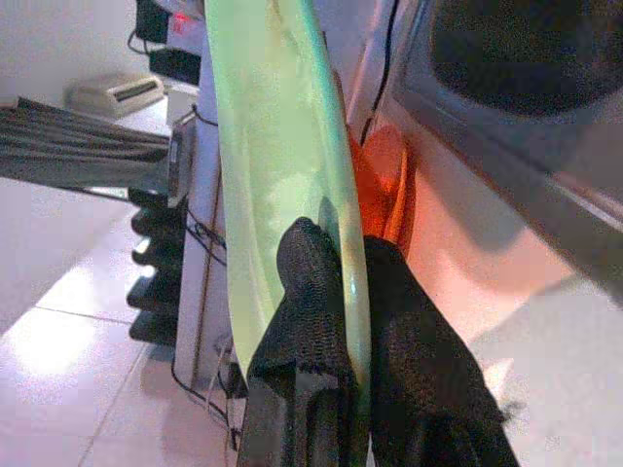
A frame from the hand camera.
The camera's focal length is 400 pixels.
Depth comparison of the surface at x=175, y=428 and the green plate at x=283, y=165: the farther is the surface at x=175, y=428.
The camera sees the surface at x=75, y=262 at a depth of 1034 mm.
Straight-line distance, the green plate at x=283, y=165 to the surface at x=599, y=289: 122 mm.
Of the surface at x=139, y=32 and the surface at x=143, y=245, the more distant from the viewpoint is the surface at x=143, y=245.
The range from the camera to the surface at x=309, y=24 is 78 mm.
The distance from the camera to the surface at x=599, y=289 is 125 mm.
